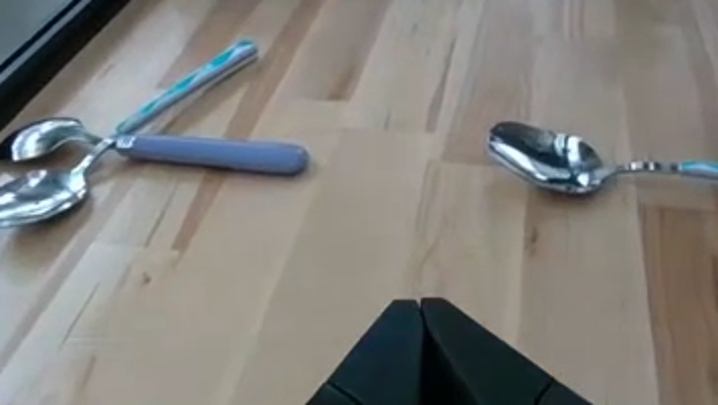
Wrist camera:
**Tell me how far into the scene the point at (547, 292) sits, measured from the camera. No need to be exact.**
235 millimetres

**Tell me how far into the scene the point at (571, 373) sits, measured from the camera. No need to be exact.**
210 millimetres

**Tell me how far into the scene the point at (470, 5) sits, measured from the camera. No need to be exact.**
407 millimetres

